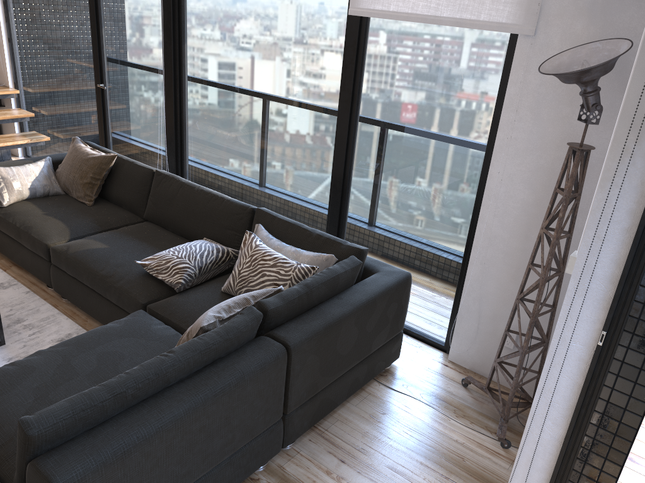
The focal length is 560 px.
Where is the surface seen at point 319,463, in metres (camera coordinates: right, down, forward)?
(-0.02, 0.94, 2.45)

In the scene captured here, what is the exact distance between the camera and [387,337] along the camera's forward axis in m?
2.95

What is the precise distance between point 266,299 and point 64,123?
4070mm

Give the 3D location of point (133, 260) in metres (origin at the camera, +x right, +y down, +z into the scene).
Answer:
(-1.10, 0.06, 3.24)

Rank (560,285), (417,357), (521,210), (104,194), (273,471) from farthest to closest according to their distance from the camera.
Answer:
1. (104,194)
2. (417,357)
3. (521,210)
4. (560,285)
5. (273,471)

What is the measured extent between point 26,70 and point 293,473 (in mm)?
5091

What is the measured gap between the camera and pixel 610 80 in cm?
236

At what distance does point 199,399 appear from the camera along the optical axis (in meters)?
1.92

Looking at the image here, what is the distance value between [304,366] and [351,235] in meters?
1.38

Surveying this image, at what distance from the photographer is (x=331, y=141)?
3.47 metres

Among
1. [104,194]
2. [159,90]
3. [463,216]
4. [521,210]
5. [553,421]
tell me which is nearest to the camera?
[553,421]

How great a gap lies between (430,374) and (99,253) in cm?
204

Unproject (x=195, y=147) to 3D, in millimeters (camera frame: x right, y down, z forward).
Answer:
(-978, -792, 4304)

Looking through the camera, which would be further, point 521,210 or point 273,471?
point 521,210

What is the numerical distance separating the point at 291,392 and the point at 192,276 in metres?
0.98

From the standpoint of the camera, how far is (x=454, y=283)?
126 inches

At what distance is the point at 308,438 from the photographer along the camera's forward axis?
8.50ft

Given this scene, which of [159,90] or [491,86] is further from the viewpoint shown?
[159,90]

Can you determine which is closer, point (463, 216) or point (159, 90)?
point (463, 216)

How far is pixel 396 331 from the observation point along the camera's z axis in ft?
9.90

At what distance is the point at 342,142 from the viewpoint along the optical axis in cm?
338

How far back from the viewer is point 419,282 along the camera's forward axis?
3348 millimetres

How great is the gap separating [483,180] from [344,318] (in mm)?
1057
